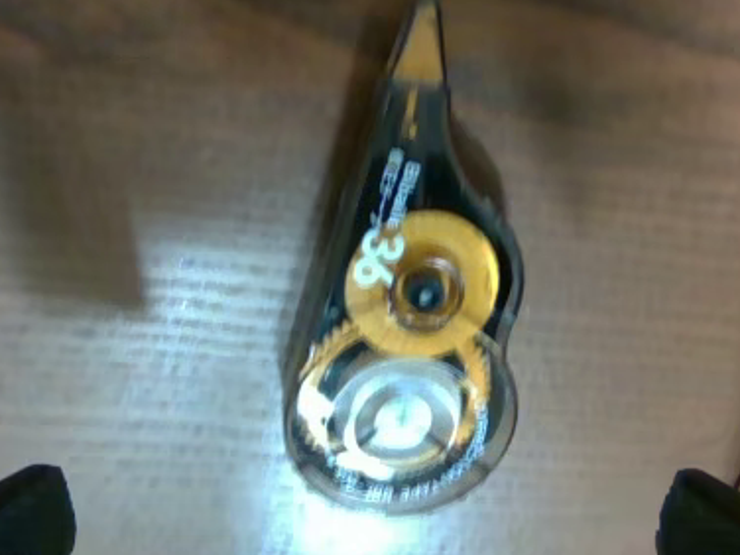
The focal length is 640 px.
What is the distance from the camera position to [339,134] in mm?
117

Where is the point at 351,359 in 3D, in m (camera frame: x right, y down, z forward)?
(-0.004, 0.016, 0.122)

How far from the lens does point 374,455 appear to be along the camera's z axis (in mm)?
129

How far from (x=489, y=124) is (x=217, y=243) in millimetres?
56

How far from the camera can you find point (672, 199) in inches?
5.12

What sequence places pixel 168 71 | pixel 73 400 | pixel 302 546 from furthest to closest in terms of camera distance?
1. pixel 302 546
2. pixel 73 400
3. pixel 168 71

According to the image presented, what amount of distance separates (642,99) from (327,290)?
70 millimetres

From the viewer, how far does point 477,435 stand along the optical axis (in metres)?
0.130

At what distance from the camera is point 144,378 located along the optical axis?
0.131 m

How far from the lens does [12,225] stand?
116 millimetres

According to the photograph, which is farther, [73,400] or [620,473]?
[620,473]

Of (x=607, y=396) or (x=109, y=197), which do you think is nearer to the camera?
(x=109, y=197)

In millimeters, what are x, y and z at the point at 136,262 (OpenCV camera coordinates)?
(-45, -3, 121)

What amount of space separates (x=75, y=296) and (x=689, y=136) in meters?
0.123

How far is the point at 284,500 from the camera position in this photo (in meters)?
0.148

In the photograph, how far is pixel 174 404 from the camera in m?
0.134

